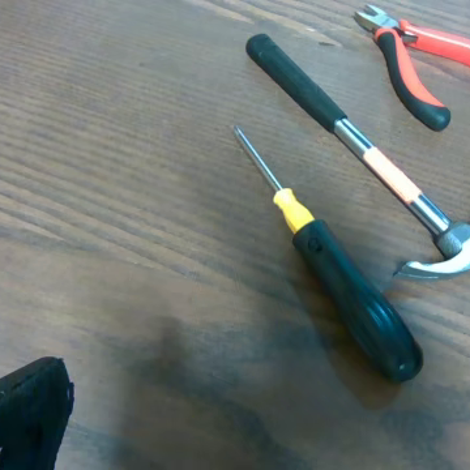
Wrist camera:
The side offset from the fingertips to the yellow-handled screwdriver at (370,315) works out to 1.5 inches to the right.
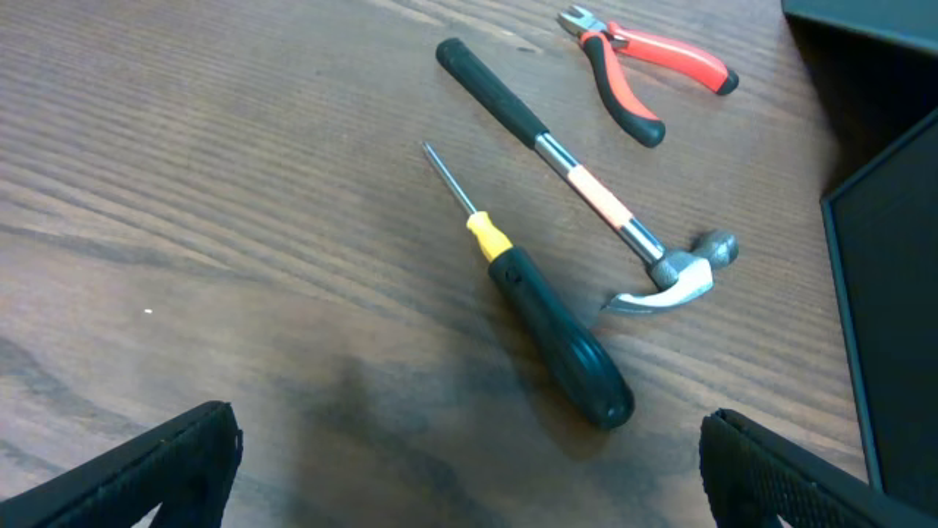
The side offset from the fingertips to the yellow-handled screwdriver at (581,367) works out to 1.5 inches to the right.
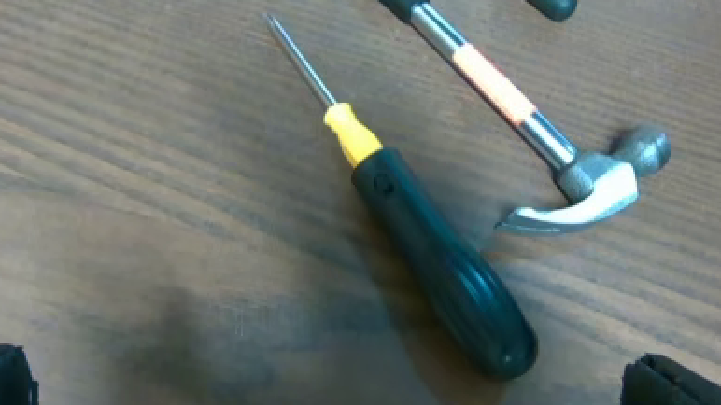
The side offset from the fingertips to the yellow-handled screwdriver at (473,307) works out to 1.6 inches to the right.
